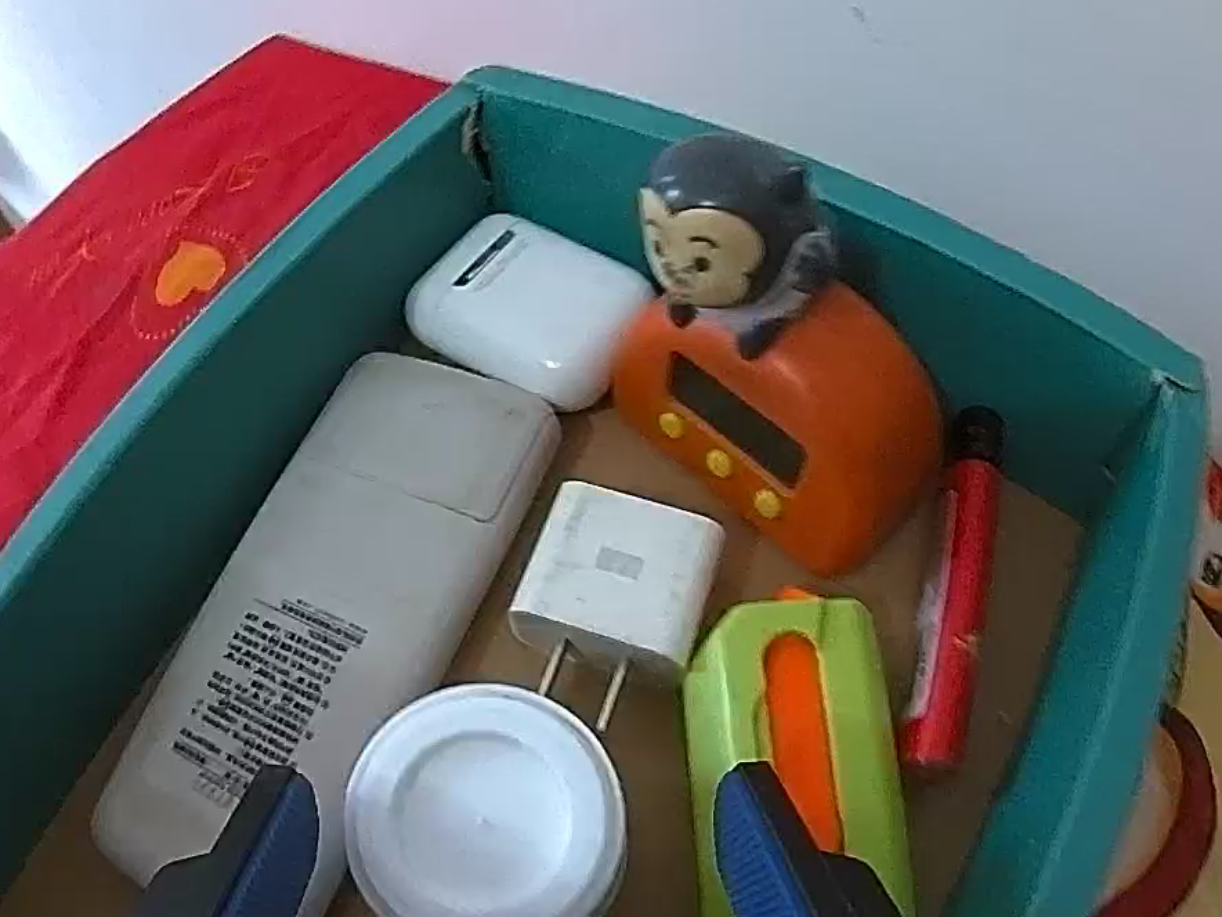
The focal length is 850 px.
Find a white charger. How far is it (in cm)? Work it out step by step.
Pixel: (618, 588)
Endpoints: (521, 573), (700, 624)
Apparent size = √((700 − 521)² + (624 − 573)²) = 186 px
True size ≈ 3.6 cm
Distance from the camera = focal length × true size ÷ apparent size = 850 × 3.6 ÷ 186 = 16.5 cm
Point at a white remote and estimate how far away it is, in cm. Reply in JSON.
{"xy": [355, 588], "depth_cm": 17.0}
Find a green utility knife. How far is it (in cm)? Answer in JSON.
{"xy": [812, 714], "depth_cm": 14.9}
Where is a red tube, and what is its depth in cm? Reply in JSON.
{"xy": [954, 617], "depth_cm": 15.1}
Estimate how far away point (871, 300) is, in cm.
16.9
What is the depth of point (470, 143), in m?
0.19
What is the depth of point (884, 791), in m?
0.14
